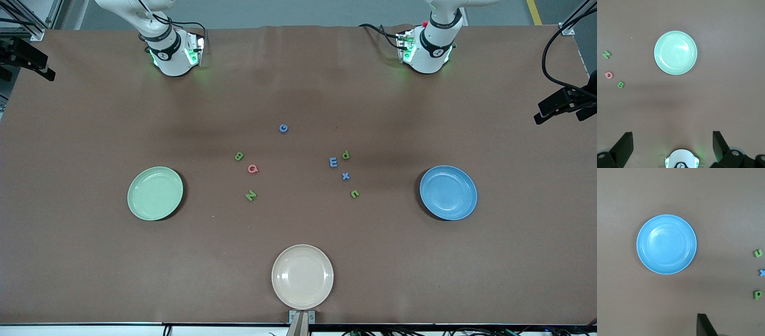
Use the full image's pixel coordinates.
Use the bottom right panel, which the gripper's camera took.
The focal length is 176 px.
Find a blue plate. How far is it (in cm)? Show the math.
Position in the image: (666, 244)
Opposite edges: (645, 223), (687, 265)
Apparent size = √((687 - 645)² + (265 - 223)²) = 59 px
Actual size ≈ 20.1 cm
Depth = focal length × actual size / apparent size = 176 × 20.1 / 59 = 60.0 cm
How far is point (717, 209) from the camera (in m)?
0.592
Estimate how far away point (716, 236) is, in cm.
60.4
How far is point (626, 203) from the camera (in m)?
0.590
